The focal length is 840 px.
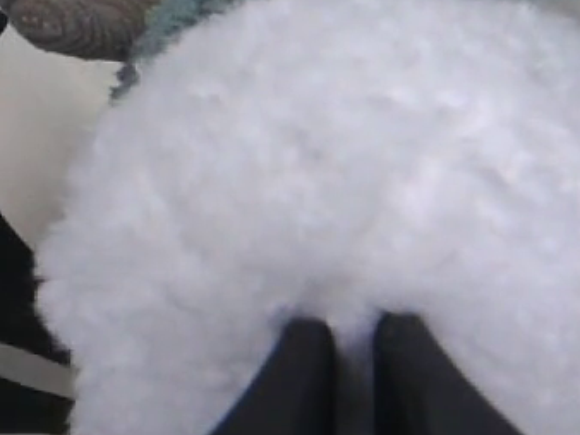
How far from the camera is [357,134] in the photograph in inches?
5.13

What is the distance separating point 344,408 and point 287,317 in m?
0.02

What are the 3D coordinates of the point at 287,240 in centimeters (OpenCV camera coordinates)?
(0.0, 0.3, 12.8)

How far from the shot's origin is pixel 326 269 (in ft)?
0.42

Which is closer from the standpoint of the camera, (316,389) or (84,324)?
(316,389)

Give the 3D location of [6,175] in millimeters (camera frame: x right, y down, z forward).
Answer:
(-106, -16, 323)

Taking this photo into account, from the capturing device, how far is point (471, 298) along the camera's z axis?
0.421 feet

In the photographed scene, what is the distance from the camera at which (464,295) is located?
5.05 inches

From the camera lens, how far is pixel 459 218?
12.9cm

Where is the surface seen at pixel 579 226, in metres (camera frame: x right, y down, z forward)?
(0.047, 0.002, 0.136)

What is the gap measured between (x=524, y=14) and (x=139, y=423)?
0.304 ft

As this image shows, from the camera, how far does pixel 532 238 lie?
133 millimetres

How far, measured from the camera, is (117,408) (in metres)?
0.13

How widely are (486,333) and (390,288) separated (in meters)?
0.02

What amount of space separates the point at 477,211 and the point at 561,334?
0.078 feet

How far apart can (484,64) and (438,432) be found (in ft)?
0.24

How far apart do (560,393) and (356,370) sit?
0.111 ft

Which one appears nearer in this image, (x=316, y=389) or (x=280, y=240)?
(x=316, y=389)

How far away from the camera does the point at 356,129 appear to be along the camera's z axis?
0.13 m

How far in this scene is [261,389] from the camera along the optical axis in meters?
0.10
